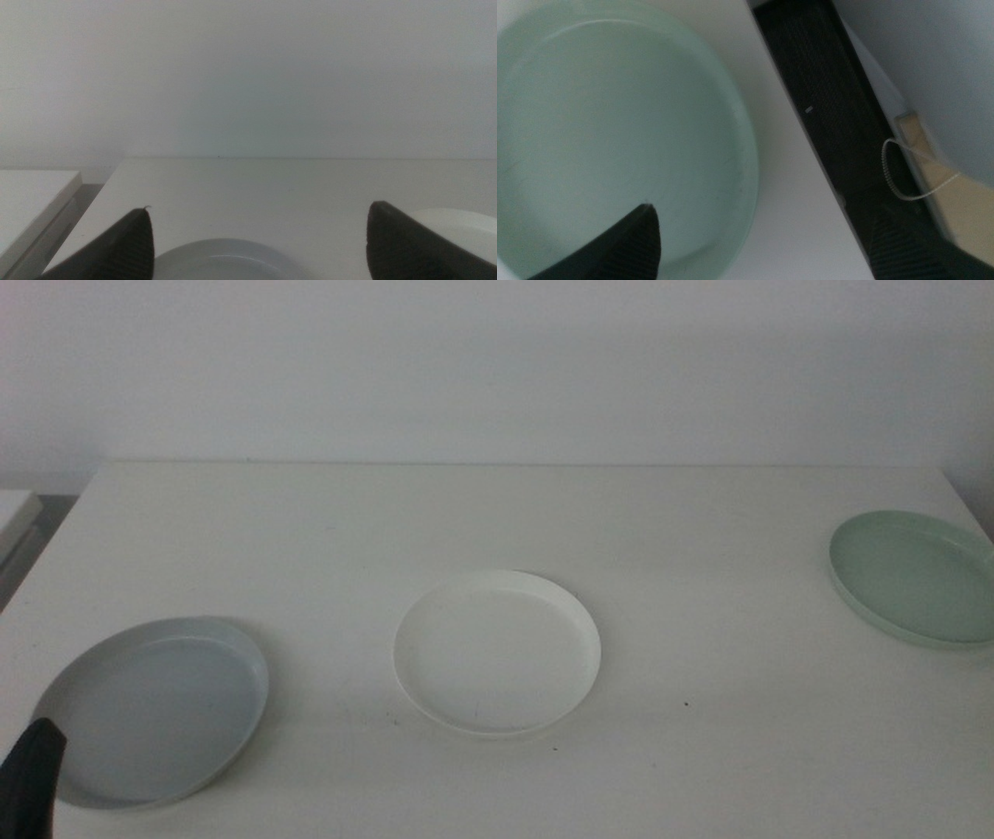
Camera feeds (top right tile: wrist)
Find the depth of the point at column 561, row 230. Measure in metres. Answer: About 0.242 metres
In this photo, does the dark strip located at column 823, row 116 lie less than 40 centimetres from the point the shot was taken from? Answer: No
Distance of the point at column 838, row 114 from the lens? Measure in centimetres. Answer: About 96.9 centimetres
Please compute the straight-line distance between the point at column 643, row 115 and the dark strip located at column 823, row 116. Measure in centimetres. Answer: About 81.5 centimetres
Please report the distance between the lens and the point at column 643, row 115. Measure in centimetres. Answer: About 22.0 centimetres
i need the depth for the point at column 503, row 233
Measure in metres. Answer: About 0.250 metres
